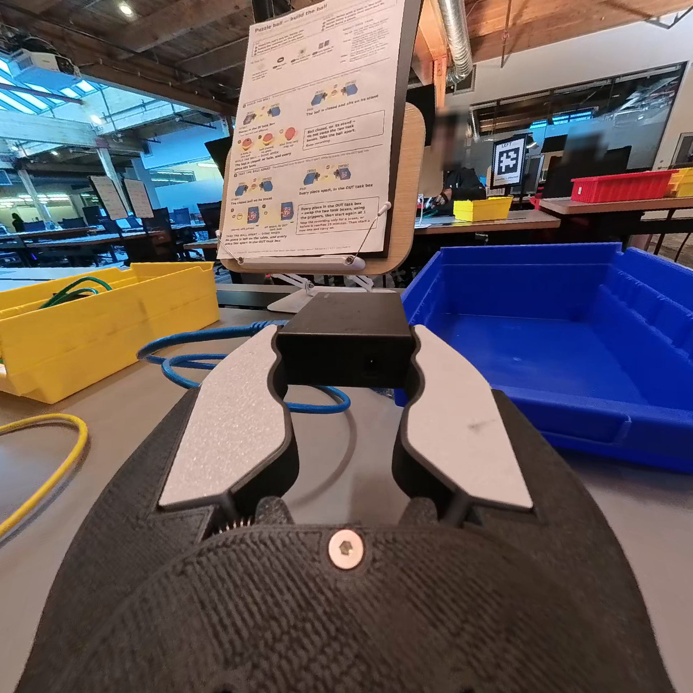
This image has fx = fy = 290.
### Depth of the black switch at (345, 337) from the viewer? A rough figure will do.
0.11 metres

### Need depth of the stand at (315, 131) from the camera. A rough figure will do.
0.44 metres

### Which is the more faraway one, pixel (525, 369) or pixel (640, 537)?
pixel (525, 369)

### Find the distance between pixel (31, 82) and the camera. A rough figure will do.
3.79 metres

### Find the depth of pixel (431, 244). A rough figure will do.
1.60 metres

